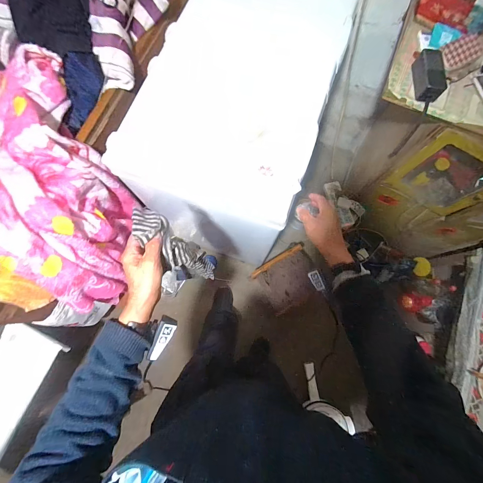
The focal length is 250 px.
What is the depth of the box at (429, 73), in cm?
66.8
